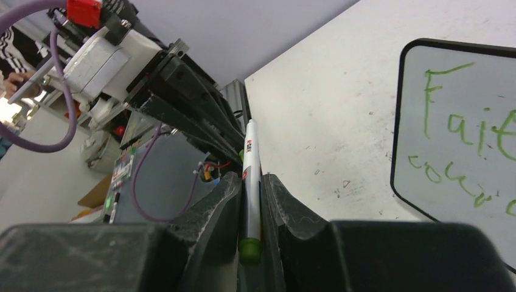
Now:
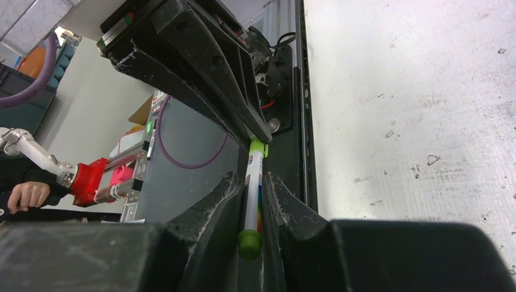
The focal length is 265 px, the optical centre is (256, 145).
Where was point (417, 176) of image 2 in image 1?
[338, 196]
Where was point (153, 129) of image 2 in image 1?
[113, 202]
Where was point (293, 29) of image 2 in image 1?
[240, 108]
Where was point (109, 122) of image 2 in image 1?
[47, 213]
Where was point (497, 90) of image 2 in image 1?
[373, 135]
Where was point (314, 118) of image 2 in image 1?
[264, 169]
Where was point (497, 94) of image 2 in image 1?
[373, 137]
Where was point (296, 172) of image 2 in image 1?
hidden
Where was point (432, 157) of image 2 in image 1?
[345, 182]
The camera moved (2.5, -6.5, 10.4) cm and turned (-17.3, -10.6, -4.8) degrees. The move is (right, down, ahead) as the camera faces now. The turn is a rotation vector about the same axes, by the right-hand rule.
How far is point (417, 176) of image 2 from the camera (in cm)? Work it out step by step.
In image 1: (338, 196)
Lens distortion: small
With the camera's turn undone = (338, 196) rotated by (17.3, 10.6, 4.8) degrees = (392, 125)
Parallax in y = 125 - 176 = -51 px
Pixels from centre = 125 - 145 = -20 px
Depth = (focal length × move down - pixels from centre × move ahead) / parallax = (265 × (-6.5) - (-20) × 10.4) / (-51) = (-1722.5 - (-208)) / (-51) = -1514.5 / (-51) = 29.7 cm
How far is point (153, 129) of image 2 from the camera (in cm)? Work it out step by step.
In image 1: (113, 202)
Lens distortion: small
With the camera's turn undone = (113, 202) rotated by (17.3, 10.6, 4.8) degrees = (172, 111)
Parallax in x = 172 - 153 = 19 px
Pixels from centre = 172 - 256 = -84 px
Depth = (focal length × move right - pixels from centre × move ahead) / parallax = (265 × 2.5 - (-84) × 10.4) / 19 = (662.5 - (-873.6)) / 19 = 1536.1 / 19 = 80.8 cm
